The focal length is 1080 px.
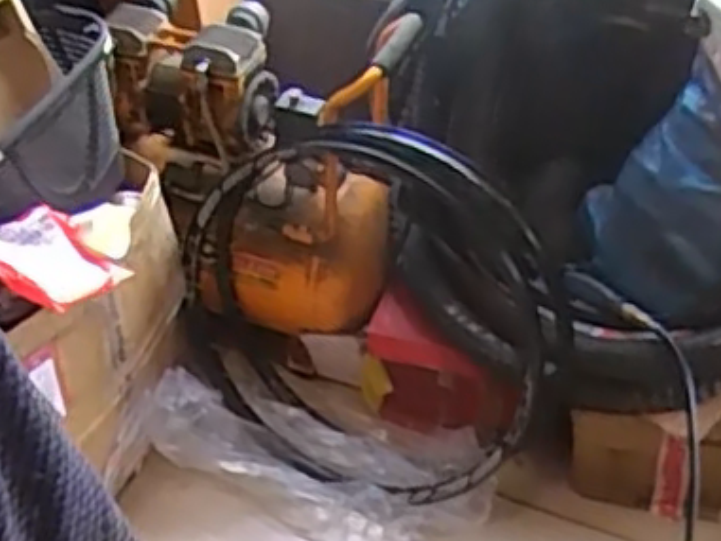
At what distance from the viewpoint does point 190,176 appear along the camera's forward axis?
1.74 meters

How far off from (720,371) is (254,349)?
0.80 meters

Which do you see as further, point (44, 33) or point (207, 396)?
point (207, 396)

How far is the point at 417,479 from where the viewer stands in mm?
1676

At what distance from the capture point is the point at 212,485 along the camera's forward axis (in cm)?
171.5

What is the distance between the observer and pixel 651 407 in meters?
1.53

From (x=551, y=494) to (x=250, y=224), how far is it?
0.65m

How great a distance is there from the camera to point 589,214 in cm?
175.6

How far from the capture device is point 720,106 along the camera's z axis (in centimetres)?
149.9

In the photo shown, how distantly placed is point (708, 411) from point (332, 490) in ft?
1.90

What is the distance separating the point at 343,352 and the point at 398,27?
1.815ft

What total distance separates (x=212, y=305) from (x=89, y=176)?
484 millimetres

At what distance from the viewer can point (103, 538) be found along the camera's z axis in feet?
1.20

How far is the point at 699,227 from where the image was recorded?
1.53 meters

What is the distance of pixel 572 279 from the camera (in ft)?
5.23

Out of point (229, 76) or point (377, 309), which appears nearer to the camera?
point (229, 76)

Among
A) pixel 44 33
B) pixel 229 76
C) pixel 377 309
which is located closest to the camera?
pixel 44 33

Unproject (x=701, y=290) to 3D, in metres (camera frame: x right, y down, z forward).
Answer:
(0.475, 0.028, 1.522)

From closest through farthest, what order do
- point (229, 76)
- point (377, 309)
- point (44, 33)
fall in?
point (44, 33) < point (229, 76) < point (377, 309)

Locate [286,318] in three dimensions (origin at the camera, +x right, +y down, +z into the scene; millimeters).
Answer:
(-121, 79, 1774)

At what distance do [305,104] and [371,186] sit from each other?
228mm

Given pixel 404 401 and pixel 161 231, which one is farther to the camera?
pixel 404 401

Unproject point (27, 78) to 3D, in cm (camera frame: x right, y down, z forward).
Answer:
(-44.4, -25.6, 144.4)
